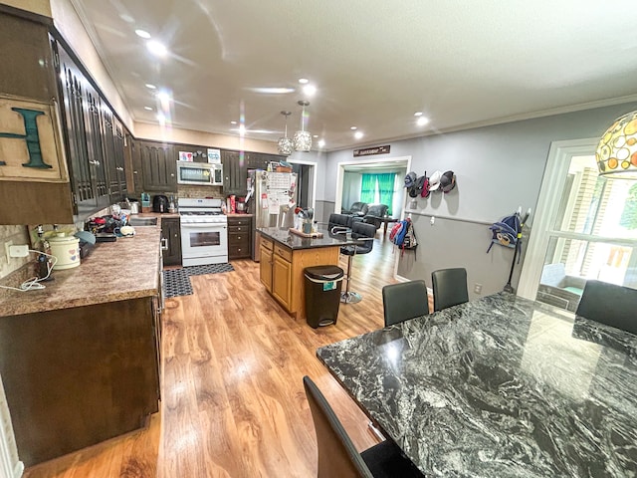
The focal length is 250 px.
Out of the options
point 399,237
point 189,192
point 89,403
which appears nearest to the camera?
point 89,403

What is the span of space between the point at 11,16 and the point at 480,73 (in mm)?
2762

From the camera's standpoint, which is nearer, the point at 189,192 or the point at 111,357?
the point at 111,357

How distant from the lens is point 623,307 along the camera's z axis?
65.6 inches

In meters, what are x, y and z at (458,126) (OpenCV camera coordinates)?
(1.96, -1.57, 3.54)

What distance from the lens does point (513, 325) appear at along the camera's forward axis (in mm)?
1505

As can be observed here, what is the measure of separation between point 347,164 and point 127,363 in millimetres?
5348

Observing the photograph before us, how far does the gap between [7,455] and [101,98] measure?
2.31 metres

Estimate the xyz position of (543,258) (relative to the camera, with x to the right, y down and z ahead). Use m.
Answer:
(2.65, 0.23, 2.98)

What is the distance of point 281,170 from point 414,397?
4.53 m

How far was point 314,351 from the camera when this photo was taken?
95.3 inches

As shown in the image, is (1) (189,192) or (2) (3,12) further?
(1) (189,192)

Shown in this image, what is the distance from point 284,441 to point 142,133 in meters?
4.95

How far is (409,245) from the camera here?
165 inches

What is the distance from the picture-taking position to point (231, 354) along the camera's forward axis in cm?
233

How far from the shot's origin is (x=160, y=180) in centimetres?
450

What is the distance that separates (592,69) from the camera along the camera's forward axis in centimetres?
186

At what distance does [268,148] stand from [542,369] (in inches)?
212

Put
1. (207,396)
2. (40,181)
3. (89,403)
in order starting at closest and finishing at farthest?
(40,181) → (89,403) → (207,396)

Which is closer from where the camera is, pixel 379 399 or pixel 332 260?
pixel 379 399

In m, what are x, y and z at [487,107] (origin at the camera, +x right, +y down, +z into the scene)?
(1.83, -1.43, 2.75)

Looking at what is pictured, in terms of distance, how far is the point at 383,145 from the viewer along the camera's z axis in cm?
488

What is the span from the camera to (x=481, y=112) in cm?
291
